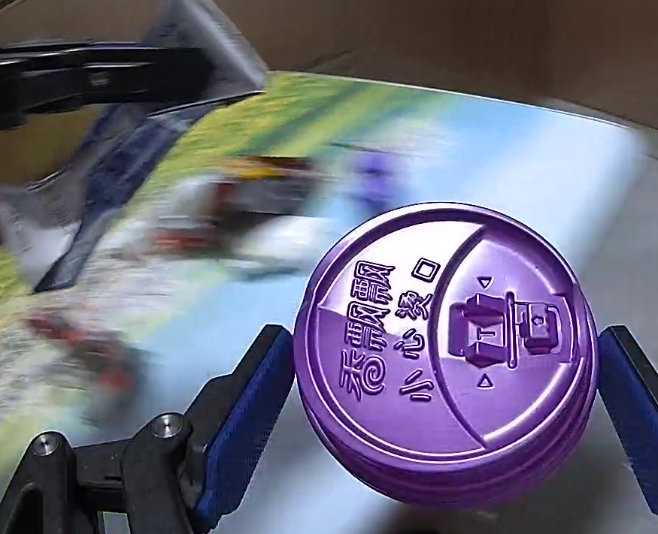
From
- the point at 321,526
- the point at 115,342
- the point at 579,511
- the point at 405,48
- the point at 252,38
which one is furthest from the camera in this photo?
the point at 405,48

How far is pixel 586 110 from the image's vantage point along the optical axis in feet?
3.332

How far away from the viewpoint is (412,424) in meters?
0.086

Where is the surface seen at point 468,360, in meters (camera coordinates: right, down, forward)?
(0.027, 0.019, 0.088)

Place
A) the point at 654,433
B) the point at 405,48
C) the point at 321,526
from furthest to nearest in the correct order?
the point at 405,48
the point at 321,526
the point at 654,433

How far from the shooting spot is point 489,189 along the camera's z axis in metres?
0.295

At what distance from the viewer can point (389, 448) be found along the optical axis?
3.39 inches

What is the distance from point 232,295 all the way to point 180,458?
0.729 ft

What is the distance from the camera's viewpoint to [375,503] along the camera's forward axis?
0.574 ft

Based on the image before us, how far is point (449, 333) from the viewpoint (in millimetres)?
92

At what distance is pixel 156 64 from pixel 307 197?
23.5cm

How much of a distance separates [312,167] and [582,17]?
0.916 meters

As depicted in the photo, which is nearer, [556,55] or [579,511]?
[579,511]

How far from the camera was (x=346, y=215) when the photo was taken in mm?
322

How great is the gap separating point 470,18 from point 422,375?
0.978 meters

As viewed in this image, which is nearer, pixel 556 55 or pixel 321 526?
pixel 321 526

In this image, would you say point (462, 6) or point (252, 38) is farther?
point (462, 6)

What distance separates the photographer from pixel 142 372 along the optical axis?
0.269m

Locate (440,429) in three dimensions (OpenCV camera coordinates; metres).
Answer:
(0.020, 0.032, 0.084)

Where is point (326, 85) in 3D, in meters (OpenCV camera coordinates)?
(-0.009, -0.212, 0.523)

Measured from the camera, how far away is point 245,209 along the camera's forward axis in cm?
35.3

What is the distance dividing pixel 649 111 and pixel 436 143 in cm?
85.5

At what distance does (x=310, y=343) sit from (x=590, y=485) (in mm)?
604
